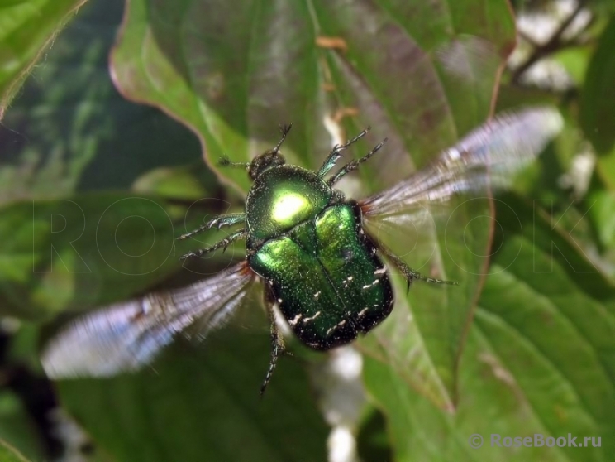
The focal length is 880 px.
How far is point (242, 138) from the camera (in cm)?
7.9
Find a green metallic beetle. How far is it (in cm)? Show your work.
Pixel: (302, 253)
Edge pixels: (50, 373), (559, 125)
Size in the image = √((559 - 50)² + (373 - 125)²) = 566 px
Real size ≈ 4.8 cm
Distance = focal length × real size / size in the image = 880 × 4.8 / 566 = 7.5 cm
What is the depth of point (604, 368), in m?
0.091
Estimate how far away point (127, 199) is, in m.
0.094
